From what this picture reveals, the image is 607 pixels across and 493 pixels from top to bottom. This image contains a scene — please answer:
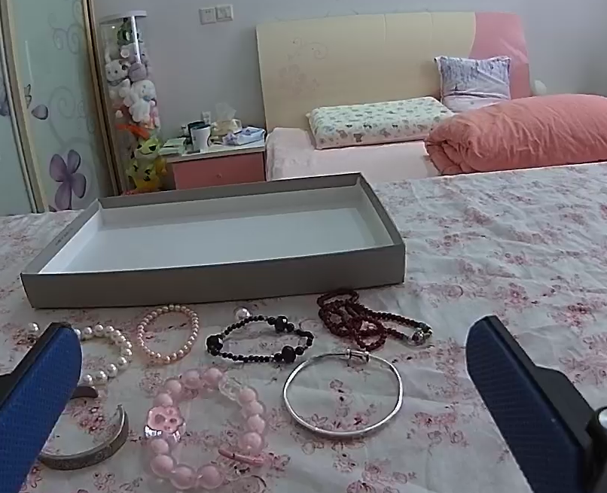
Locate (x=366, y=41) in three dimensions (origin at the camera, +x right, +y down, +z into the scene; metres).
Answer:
(0.331, -1.029, 2.184)

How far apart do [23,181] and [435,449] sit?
5.757 feet

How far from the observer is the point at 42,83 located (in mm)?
1622

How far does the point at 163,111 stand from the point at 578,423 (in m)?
2.51

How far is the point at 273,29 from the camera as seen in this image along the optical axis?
2.15m

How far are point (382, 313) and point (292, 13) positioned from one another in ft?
7.29

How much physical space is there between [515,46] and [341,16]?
99.0 centimetres

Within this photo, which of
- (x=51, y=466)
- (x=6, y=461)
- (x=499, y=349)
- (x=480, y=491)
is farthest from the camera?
(x=51, y=466)

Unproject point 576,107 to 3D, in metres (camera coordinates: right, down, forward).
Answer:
(0.880, -0.413, 1.250)

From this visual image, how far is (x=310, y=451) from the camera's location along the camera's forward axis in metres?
0.22

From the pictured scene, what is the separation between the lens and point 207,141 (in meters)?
2.16

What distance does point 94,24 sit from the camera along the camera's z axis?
2093 mm

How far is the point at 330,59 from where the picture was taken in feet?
7.25

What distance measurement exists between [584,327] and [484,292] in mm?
87

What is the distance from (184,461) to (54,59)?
205.2 cm

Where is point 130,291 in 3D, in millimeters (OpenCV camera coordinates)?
(-138, 39, 356)

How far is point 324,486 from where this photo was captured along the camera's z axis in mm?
202

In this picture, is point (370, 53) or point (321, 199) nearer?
point (321, 199)

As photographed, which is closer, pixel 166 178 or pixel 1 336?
pixel 1 336

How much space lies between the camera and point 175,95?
2.30 meters

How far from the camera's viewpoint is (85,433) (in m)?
0.23

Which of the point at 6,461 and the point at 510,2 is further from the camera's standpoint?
the point at 510,2

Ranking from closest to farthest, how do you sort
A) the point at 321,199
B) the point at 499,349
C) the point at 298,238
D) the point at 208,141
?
the point at 499,349 < the point at 298,238 < the point at 321,199 < the point at 208,141
